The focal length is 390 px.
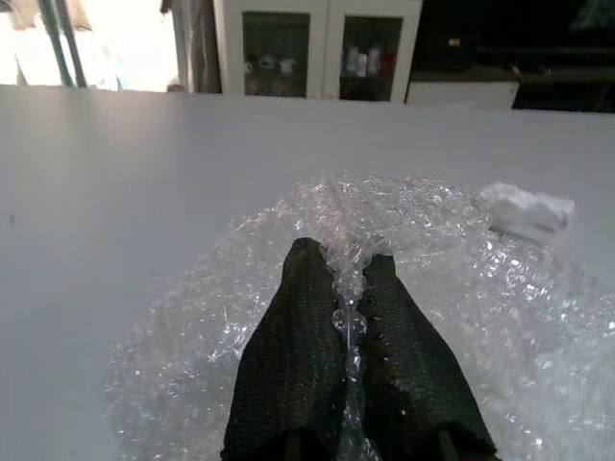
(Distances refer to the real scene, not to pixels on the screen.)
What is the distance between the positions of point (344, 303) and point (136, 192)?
0.329 meters

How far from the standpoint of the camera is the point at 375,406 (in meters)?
0.061

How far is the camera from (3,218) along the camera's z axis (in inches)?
12.27

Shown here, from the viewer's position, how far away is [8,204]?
332 mm

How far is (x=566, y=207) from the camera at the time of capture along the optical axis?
1.104ft

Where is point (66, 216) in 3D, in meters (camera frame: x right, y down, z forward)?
(-0.198, -0.008, 0.317)

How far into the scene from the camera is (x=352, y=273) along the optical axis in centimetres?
8.7

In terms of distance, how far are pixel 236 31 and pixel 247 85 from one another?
0.165 meters

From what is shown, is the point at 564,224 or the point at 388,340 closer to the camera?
the point at 388,340

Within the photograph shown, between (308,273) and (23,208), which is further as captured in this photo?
(23,208)

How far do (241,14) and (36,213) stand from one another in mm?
1016

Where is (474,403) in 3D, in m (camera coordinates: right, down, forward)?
(0.026, 0.027, 0.060)

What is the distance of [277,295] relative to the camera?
2.94 inches

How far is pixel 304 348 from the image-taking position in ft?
0.202

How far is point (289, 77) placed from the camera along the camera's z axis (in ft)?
4.191

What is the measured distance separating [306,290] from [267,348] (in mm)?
13

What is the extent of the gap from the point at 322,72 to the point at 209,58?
415 mm

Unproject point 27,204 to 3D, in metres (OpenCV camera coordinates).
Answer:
(-0.241, -0.020, 0.332)

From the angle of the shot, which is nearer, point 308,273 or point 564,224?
point 308,273

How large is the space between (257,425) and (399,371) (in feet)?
0.075

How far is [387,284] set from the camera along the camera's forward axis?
76 millimetres
